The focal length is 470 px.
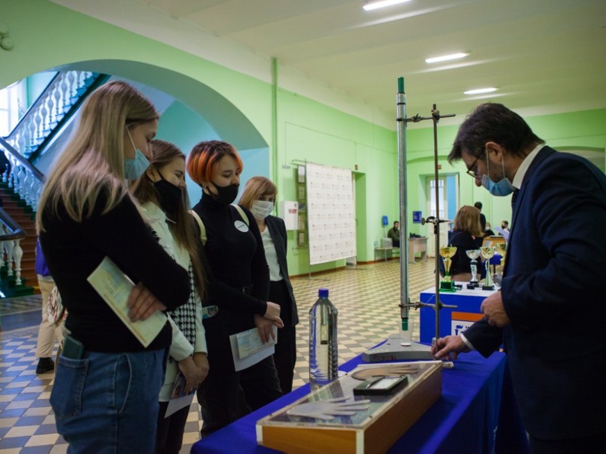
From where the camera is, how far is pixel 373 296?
24.8 ft

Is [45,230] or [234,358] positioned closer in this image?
[45,230]

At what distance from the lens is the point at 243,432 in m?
1.15

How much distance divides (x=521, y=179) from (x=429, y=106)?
479 inches

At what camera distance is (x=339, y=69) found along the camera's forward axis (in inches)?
384

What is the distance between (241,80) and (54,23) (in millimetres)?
3361

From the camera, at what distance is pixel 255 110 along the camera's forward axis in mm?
8669

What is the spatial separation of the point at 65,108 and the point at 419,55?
26.2 ft

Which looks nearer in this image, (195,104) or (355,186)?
(195,104)

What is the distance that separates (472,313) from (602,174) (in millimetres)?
2418

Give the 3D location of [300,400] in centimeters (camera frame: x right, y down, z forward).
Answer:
(-1, 41, 112)

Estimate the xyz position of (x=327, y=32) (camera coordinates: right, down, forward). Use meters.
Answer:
(0.40, -3.16, 7.66)

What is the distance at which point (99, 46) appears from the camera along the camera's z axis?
5986mm

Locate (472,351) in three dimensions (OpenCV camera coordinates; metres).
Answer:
(0.69, 0.50, 1.91)

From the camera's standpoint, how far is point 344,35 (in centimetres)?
795

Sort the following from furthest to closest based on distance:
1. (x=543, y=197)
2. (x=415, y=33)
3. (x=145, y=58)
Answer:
(x=415, y=33)
(x=145, y=58)
(x=543, y=197)

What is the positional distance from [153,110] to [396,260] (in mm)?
13328

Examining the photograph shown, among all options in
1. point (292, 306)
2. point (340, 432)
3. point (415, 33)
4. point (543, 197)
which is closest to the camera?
point (340, 432)

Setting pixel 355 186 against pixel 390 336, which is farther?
pixel 355 186

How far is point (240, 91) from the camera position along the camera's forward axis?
27.2 ft

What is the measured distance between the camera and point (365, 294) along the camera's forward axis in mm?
7799

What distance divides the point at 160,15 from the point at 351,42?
3.26 meters

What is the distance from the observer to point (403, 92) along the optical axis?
1.76m
